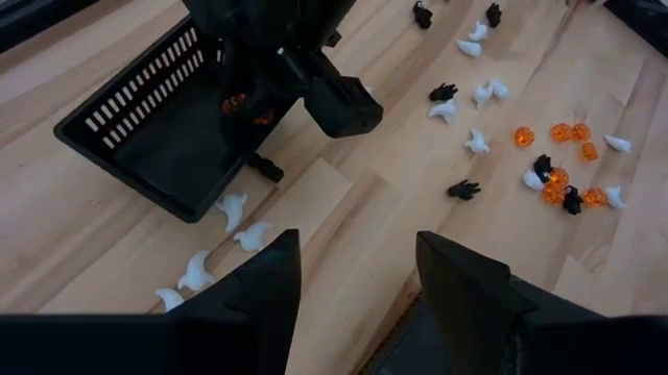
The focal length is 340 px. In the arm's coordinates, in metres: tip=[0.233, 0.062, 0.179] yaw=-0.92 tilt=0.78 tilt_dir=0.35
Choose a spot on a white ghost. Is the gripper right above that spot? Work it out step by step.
White ghost: at (198, 277)
Where the gripper would land: (285, 298)
Offset right in the picture ≈ -0.070 m
Offset up in the picture ≈ 0.014 m
Picture right, in the arm's axes = (cos(yaw), sin(yaw)) = (cos(-0.92), sin(-0.92)) = (0.606, -0.796)
Picture up, in the arm's axes = (-sin(yaw), cos(yaw)) = (0.796, 0.606)
Move = offset right * picture right + offset up * picture up = -0.070 * (0.606, -0.796) + 0.014 * (0.796, 0.606) = (-0.031, 0.064) m
Goal = tip + move = (0.233, 0.062) + (-0.031, 0.064) = (0.202, 0.126) m
Length of the move = sqrt((-0.031)^2 + 0.064^2) = 0.071 m
Lined up (within 0.02 m)? 0.071 >= 0.02, so no
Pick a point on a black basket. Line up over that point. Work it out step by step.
Black basket: at (147, 129)
Where the gripper would land: (285, 298)
Offset right in the picture ≈ -0.128 m
Offset up in the picture ≈ 0.136 m
Picture right, in the arm's axes = (cos(yaw), sin(yaw)) = (cos(-0.92), sin(-0.92)) = (0.606, -0.796)
Picture up, in the arm's axes = (-sin(yaw), cos(yaw)) = (0.796, 0.606)
Move = offset right * picture right + offset up * picture up = -0.128 * (0.606, -0.796) + 0.136 * (0.796, 0.606) = (0.031, 0.184) m
Goal = tip + move = (0.233, 0.062) + (0.031, 0.184) = (0.264, 0.246) m
Length of the move = sqrt(0.031^2 + 0.184^2) = 0.187 m
Already lined up (within 0.02 m)? 0.187 >= 0.02, so no
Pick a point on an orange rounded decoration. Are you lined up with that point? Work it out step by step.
Orange rounded decoration: at (525, 136)
Where the gripper would land: (285, 298)
Offset right in the picture ≈ 0.274 m
Offset up in the picture ≈ 0.188 m
Picture right, in the arm's axes = (cos(yaw), sin(yaw)) = (cos(-0.92), sin(-0.92)) = (0.606, -0.796)
Picture up, in the arm's axes = (-sin(yaw), cos(yaw)) = (0.796, 0.606)
Move = offset right * picture right + offset up * picture up = 0.274 * (0.606, -0.796) + 0.188 * (0.796, 0.606) = (0.316, -0.104) m
Goal = tip + move = (0.233, 0.062) + (0.316, -0.104) = (0.549, -0.042) m
Length of the move = sqrt(0.316^2 + (-0.104)^2) = 0.333 m
Lined up (within 0.02 m)? 0.333 >= 0.02, so no
